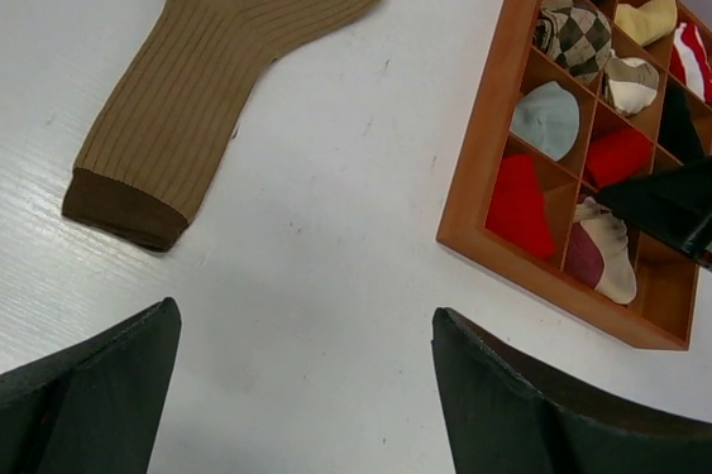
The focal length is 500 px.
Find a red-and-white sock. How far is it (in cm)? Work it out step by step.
Position in the image: (691, 62)
Edge pixels: (677, 26), (699, 99)
Size in pixels = √((699 - 677)² + (99 - 26)²) = 76 px
True size ≈ 7.9 cm
Distance from the camera = focal length · true size / size in pixels = 500 · 7.9 / 76 = 52.0 cm
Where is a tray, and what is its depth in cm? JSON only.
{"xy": [478, 191], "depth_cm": 36.9}
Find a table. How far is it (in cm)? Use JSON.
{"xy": [339, 368], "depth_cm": 35.1}
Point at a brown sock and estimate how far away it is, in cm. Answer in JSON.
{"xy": [205, 77], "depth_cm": 32.7}
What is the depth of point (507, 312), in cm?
42.1
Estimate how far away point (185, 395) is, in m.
0.31
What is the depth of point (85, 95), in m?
0.30
